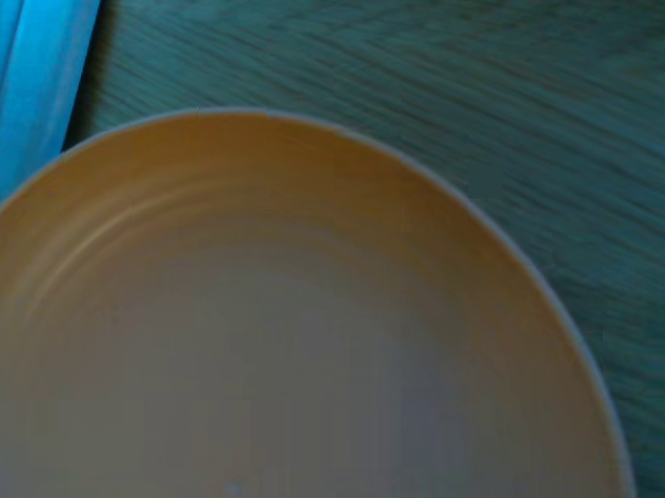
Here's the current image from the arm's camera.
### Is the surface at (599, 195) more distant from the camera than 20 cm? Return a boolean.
false

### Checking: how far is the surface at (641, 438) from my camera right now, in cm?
approx. 15.1 cm

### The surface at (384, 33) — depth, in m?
approx. 0.181 m

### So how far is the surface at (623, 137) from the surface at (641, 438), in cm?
approx. 7.4 cm

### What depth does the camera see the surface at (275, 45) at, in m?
approx. 0.193 m

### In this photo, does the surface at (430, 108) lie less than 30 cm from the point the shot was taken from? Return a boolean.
true

